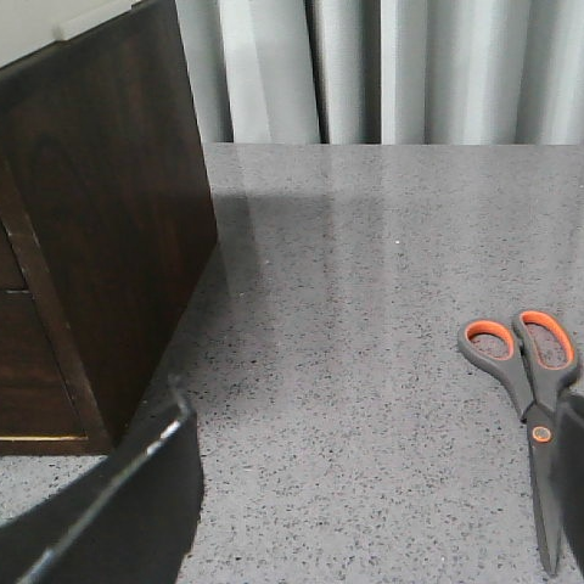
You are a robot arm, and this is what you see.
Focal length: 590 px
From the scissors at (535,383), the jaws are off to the left as seen in the photo.
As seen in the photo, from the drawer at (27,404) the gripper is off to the right.
